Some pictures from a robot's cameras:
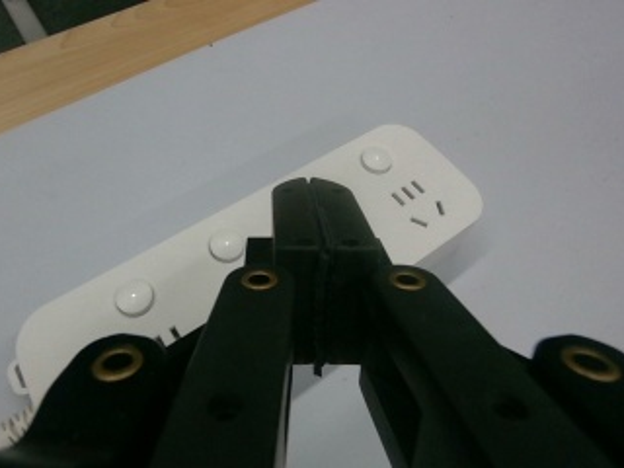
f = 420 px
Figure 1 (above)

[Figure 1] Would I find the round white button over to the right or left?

left

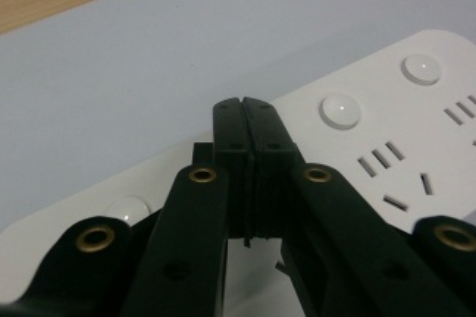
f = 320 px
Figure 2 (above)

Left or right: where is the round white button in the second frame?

right

